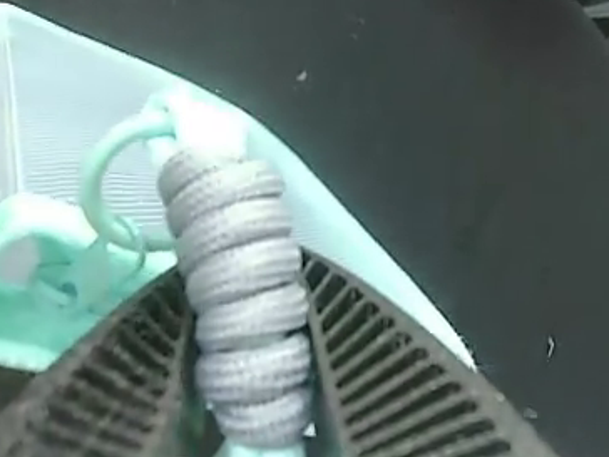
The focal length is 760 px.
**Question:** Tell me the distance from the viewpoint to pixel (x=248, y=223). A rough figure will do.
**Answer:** 11 cm.

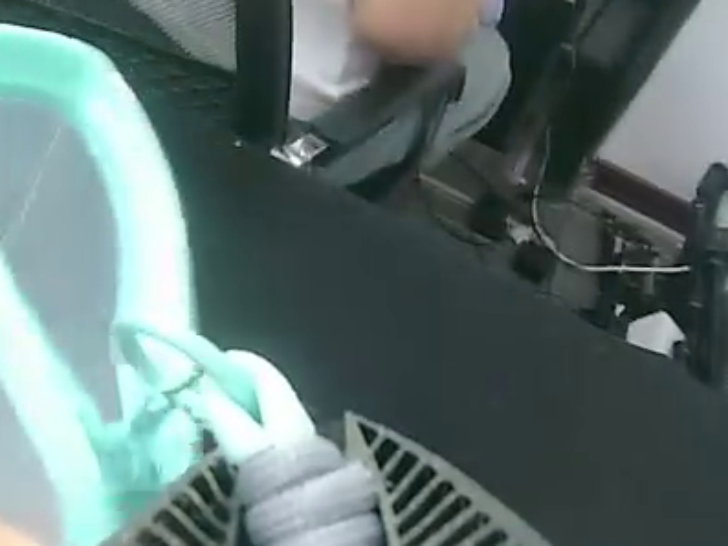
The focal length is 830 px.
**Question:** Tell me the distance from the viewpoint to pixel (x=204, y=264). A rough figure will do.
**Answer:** 43 cm.

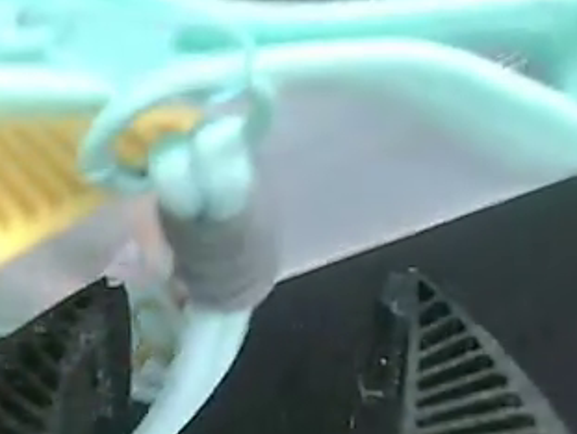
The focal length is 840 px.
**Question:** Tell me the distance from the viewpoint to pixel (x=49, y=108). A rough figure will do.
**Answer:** 10 cm.

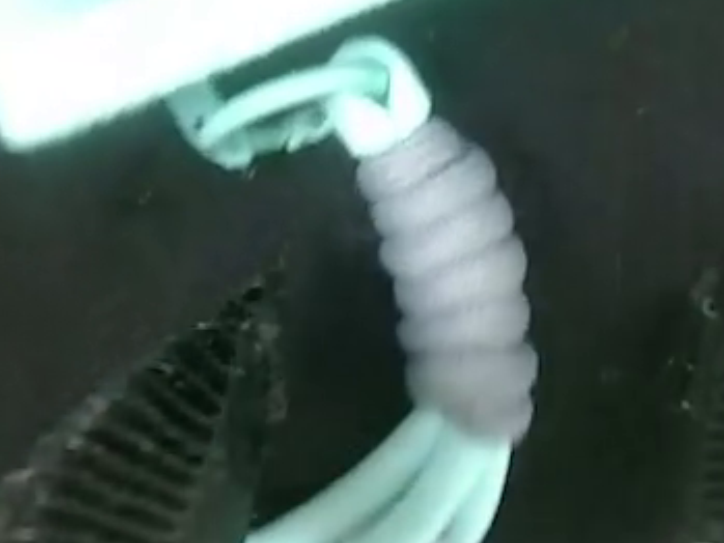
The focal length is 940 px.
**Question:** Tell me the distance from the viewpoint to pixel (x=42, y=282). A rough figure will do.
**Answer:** 13 cm.

